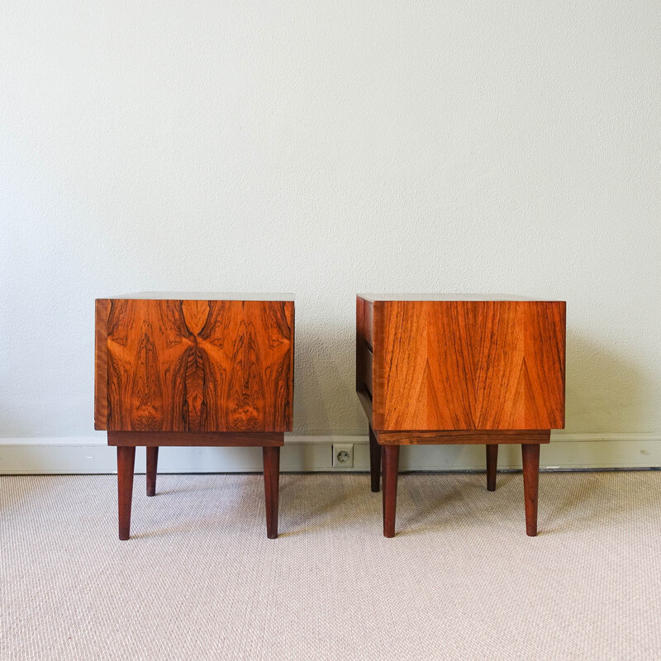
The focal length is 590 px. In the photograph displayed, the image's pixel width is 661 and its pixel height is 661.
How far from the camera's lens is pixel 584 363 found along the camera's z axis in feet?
5.96

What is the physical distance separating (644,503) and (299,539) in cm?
93

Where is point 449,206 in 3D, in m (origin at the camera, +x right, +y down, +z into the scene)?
(0.35, -0.36, 1.75)

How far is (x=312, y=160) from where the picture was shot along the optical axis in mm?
1726

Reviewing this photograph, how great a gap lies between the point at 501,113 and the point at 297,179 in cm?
63

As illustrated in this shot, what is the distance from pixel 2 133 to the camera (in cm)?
169

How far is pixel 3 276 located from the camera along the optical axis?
1.73m

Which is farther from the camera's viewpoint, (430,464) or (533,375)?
(430,464)

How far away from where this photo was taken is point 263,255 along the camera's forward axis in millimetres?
1747

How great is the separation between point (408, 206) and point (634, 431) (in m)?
0.99

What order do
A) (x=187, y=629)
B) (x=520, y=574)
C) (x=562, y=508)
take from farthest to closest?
(x=562, y=508)
(x=520, y=574)
(x=187, y=629)

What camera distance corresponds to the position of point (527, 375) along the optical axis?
130 cm

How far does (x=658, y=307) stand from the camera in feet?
5.93

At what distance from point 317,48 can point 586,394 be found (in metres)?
1.31

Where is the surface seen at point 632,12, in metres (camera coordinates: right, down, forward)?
(0.88, -0.93, 1.73)

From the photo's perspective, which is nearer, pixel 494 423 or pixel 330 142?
pixel 494 423

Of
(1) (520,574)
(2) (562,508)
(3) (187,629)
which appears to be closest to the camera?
(3) (187,629)

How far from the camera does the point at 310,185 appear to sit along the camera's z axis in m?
1.73

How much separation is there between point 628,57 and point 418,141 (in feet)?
2.17

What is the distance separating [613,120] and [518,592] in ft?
4.47

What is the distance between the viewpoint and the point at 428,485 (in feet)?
5.59

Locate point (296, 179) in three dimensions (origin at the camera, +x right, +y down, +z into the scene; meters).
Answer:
(-0.10, -0.44, 1.73)

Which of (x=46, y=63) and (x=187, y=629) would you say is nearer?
(x=187, y=629)
